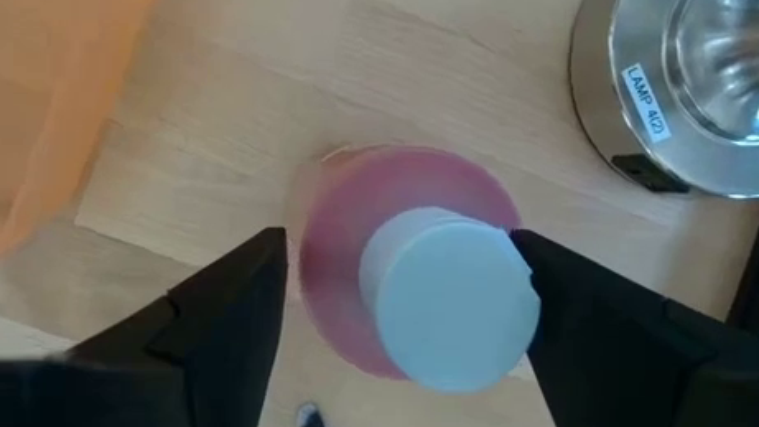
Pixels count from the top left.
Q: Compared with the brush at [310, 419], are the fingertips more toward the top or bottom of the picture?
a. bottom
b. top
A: b
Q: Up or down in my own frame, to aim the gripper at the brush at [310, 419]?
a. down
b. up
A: a
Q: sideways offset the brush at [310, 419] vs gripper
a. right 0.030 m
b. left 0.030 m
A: b
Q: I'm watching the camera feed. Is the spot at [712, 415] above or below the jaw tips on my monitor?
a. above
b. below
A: b
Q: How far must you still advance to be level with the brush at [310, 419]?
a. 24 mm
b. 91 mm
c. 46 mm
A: b
